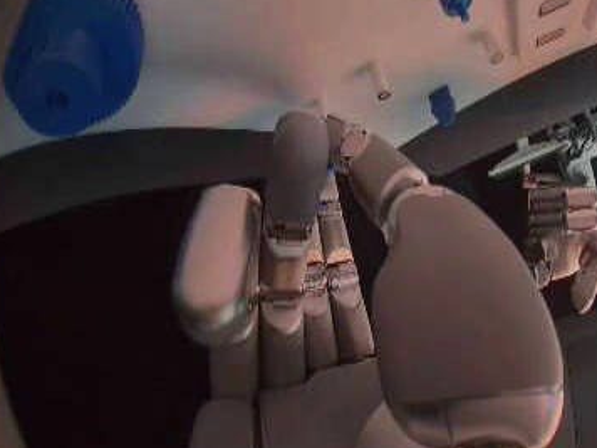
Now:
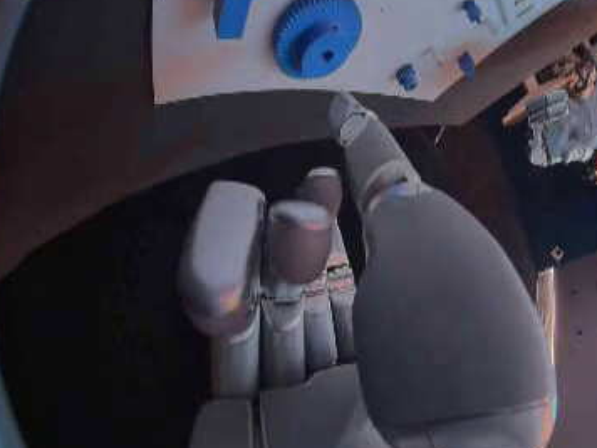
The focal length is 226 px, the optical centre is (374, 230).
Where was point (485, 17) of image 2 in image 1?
[479, 20]
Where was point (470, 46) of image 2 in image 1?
[452, 74]
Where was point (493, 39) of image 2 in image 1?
[492, 73]
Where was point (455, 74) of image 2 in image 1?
[426, 117]
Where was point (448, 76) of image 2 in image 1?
[415, 118]
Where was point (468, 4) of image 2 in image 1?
out of view
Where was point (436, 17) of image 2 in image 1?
out of view
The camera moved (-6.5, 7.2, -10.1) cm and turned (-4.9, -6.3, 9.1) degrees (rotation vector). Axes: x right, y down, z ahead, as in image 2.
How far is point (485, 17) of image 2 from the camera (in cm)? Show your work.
Same point in image 1: (479, 20)
Lens distortion: too large to triangulate
Depth ~ 19.1 cm
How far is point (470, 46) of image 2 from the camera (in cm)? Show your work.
Same point in image 1: (452, 74)
Lens distortion: too large to triangulate
Depth ~ 24.3 cm
